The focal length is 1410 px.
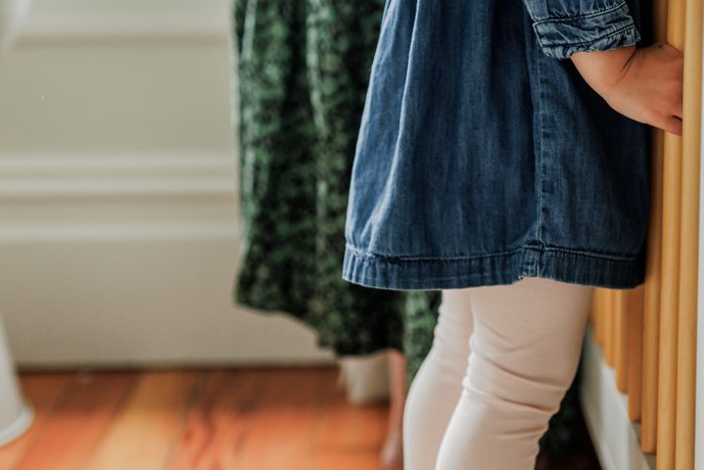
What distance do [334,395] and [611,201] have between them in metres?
1.00

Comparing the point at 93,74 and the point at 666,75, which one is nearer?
the point at 666,75

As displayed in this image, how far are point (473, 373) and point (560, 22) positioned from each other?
27cm

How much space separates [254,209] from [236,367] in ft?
1.54

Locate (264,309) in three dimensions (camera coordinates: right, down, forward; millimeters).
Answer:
(-100, 85, 1628)

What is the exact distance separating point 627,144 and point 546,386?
174mm

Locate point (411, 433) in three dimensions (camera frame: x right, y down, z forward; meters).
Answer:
(0.05, 0.16, 1.09)

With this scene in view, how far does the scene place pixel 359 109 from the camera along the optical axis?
1453 mm

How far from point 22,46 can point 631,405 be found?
122 cm

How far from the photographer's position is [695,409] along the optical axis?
0.79 m

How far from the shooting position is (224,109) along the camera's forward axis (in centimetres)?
197

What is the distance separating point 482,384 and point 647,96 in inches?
9.4

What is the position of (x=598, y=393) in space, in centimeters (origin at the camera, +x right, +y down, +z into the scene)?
(22, 14, 123)

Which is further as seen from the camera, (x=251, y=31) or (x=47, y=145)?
(x=47, y=145)

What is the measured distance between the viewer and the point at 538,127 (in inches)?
35.2

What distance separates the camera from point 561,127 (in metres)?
0.89

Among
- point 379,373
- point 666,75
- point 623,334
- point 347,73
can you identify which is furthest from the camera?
point 379,373

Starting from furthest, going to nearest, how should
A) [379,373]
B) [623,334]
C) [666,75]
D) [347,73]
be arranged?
[379,373] → [347,73] → [623,334] → [666,75]

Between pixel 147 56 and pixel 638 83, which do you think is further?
pixel 147 56

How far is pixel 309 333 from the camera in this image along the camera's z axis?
1.99 m

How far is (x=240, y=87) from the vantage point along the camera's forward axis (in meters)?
1.61

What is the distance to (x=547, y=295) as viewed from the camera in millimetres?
940

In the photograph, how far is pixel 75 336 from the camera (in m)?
2.00
